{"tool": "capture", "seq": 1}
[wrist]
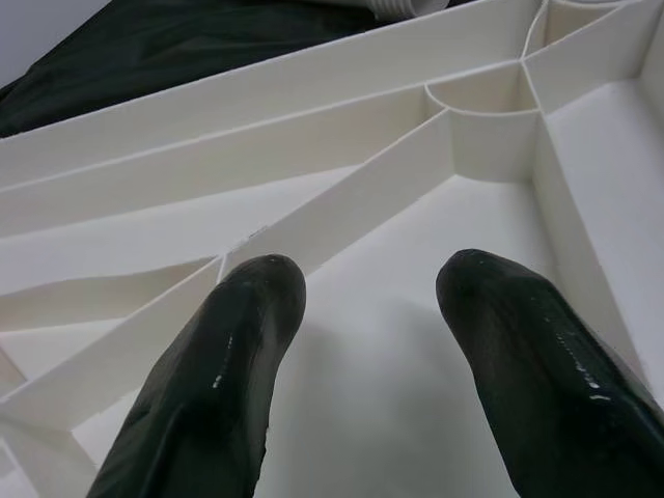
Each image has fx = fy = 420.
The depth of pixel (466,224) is 15.4cm.
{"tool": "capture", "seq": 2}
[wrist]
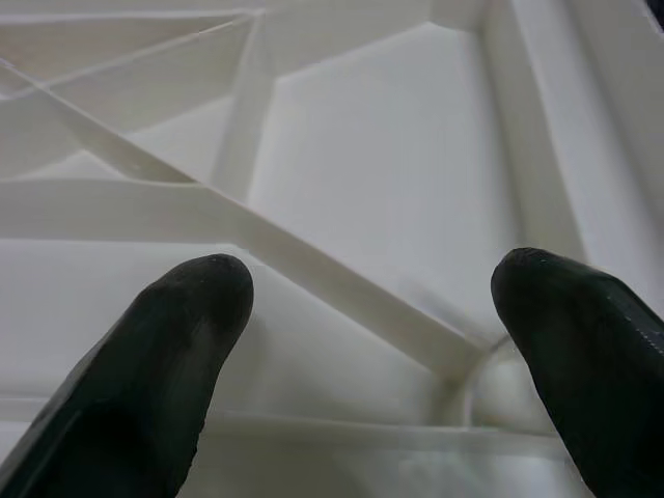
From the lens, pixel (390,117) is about 17.3cm away.
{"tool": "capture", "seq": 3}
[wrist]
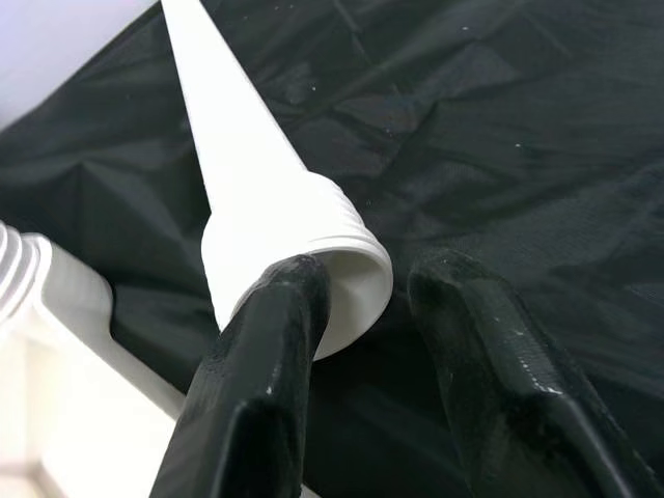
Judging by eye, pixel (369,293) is 11.9cm from the camera.
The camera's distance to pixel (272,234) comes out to 10.9cm.
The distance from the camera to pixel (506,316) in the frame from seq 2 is 9.4cm.
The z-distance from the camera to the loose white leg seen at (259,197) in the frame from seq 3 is 12.1cm.
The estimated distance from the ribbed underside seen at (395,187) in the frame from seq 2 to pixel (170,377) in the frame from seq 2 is 10.8cm.
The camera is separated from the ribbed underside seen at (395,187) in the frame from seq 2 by 15.2cm.
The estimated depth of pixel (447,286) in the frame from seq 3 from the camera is 7.6cm.
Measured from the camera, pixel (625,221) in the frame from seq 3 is 12.3cm away.
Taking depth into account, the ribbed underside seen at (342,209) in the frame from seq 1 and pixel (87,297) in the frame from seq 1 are 11.7cm apart.
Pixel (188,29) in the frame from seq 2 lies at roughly 18.2cm from the camera.
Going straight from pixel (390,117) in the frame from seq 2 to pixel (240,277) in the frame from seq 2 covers 10.8cm.
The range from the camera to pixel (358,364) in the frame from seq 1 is 12.3cm.
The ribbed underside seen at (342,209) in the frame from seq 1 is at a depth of 16.6cm.
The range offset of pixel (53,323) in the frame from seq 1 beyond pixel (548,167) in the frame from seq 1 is 4.3cm.
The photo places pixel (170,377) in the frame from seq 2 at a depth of 6.4cm.
